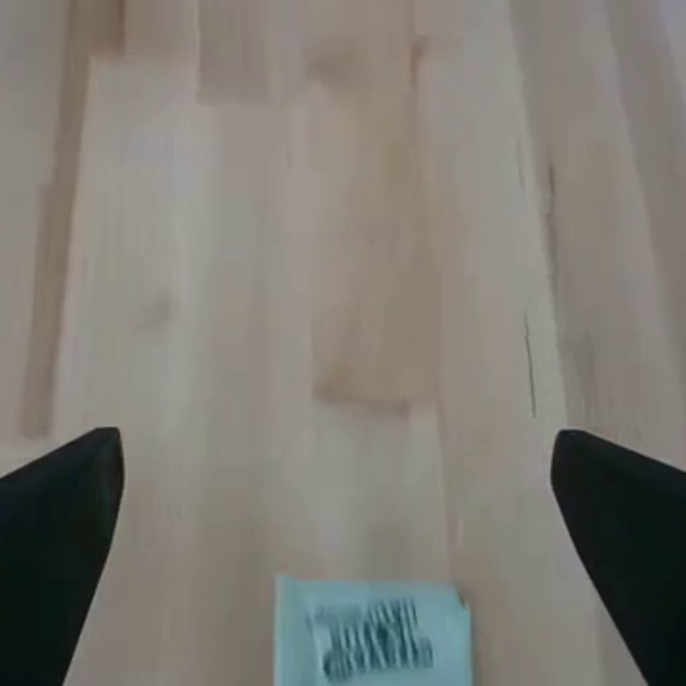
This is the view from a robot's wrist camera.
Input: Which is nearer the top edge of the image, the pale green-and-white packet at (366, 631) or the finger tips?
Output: The finger tips.
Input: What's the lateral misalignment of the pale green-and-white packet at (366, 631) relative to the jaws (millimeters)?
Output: Right: 15 mm.
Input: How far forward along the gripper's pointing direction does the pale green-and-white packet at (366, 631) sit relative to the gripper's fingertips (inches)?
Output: 2.2 in.
